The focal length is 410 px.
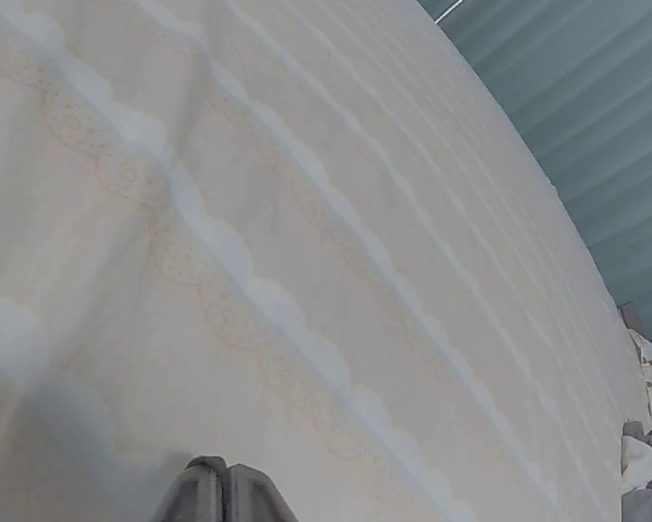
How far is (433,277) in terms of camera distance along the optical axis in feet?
0.818

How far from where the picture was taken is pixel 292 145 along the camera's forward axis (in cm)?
19.9

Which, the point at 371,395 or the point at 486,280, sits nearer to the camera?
the point at 371,395

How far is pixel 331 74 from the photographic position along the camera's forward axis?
0.280 m

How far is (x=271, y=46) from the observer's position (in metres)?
0.238

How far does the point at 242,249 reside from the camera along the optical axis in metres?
0.146

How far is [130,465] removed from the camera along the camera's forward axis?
3.43 inches

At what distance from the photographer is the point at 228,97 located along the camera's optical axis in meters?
0.180

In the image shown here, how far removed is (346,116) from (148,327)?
202 mm

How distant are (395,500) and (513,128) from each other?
1065 millimetres

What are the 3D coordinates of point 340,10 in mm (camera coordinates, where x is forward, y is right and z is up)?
(395, 25, 261)

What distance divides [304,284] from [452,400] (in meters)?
0.110

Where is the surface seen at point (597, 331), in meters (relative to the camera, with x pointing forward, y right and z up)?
(0.687, 0.493, -0.121)

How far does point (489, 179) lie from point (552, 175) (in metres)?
1.124

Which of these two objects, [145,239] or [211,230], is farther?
[211,230]

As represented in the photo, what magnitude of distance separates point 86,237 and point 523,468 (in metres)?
0.285

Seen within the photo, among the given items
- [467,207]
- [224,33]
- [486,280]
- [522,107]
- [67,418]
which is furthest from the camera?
[522,107]

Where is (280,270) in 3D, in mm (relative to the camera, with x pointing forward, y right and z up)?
(155, -17, -4)

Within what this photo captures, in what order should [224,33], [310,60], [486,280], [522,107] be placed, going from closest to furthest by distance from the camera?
[224,33]
[310,60]
[486,280]
[522,107]

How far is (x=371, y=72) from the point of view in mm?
346

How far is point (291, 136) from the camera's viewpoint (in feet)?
0.663

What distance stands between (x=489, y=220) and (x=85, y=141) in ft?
1.228

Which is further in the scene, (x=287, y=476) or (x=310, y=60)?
(x=310, y=60)
